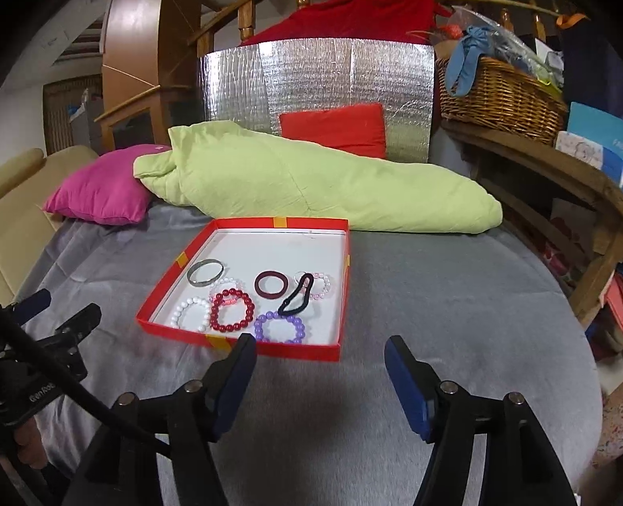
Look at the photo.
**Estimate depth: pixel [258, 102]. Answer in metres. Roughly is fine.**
Maybe 0.90m.

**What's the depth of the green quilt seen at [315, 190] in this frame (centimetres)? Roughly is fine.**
Roughly 46cm.

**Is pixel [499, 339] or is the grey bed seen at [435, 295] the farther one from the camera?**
Looks like the grey bed seen at [435, 295].

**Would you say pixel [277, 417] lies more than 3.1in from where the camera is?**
Yes

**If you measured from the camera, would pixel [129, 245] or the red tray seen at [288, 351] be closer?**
The red tray seen at [288, 351] is closest.

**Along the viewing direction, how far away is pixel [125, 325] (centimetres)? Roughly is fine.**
I'd say 28cm.

